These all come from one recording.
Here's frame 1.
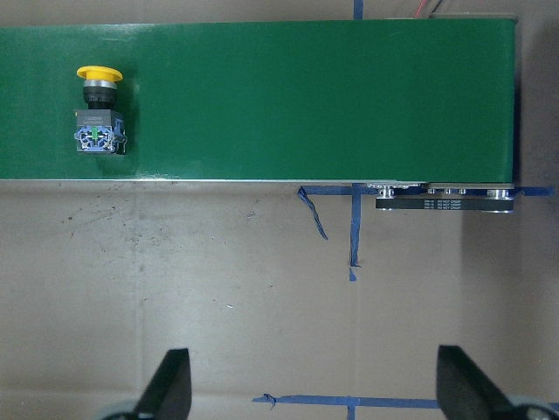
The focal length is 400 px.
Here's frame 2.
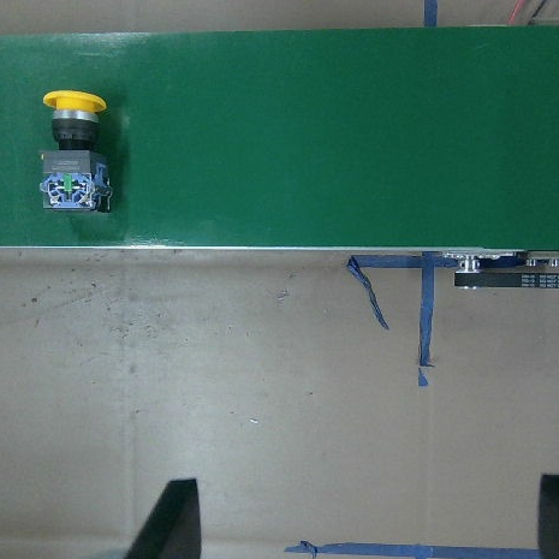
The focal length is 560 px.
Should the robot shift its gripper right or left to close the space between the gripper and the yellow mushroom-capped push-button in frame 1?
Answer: left
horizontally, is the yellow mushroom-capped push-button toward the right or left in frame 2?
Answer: left
